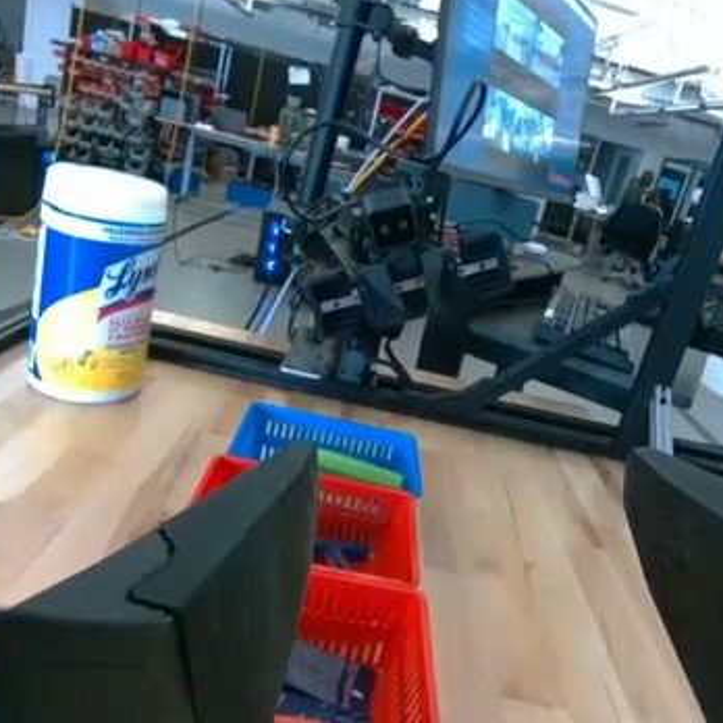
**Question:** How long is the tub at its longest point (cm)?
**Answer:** It's about 20.7cm long.

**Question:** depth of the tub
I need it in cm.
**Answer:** About 57.4cm from the camera.

